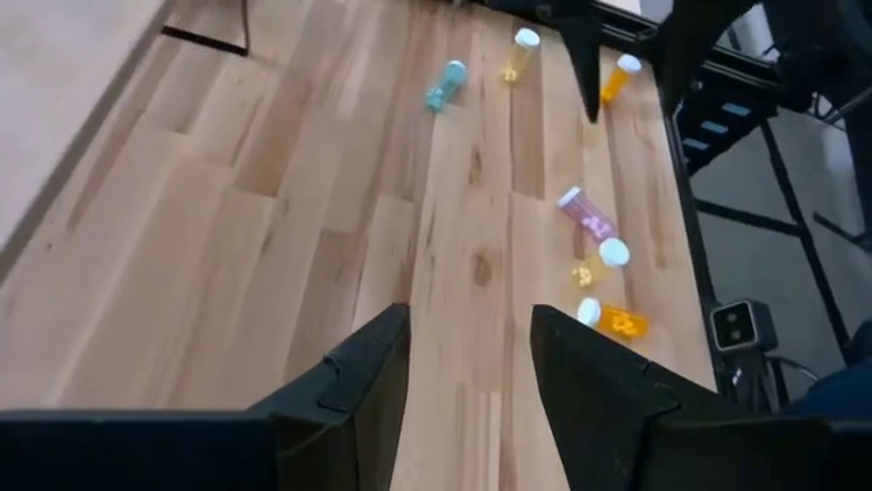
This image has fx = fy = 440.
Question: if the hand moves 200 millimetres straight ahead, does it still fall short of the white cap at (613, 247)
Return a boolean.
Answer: true

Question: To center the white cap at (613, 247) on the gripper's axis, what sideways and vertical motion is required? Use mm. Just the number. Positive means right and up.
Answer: [+145, -78]

